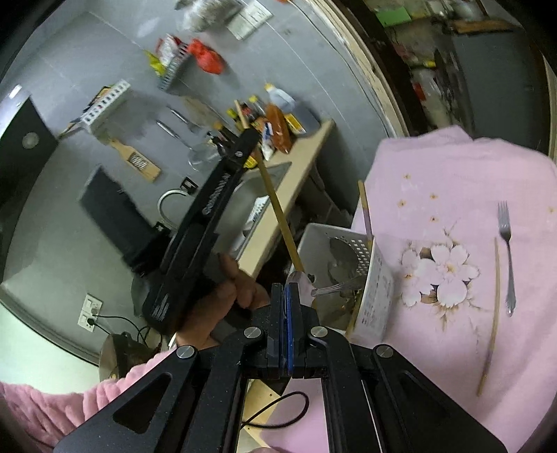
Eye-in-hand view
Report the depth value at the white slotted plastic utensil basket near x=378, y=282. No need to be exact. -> ~230 millimetres
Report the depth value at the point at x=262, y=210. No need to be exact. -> ~667 millimetres
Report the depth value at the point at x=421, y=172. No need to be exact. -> ~347 millimetres
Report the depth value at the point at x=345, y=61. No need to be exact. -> ~479 millimetres
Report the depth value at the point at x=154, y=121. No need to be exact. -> ~747 millimetres
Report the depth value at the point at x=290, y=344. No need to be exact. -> ~76 millimetres
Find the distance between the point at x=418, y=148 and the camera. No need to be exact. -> ~374 millimetres
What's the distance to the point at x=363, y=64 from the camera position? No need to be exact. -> ~468 millimetres
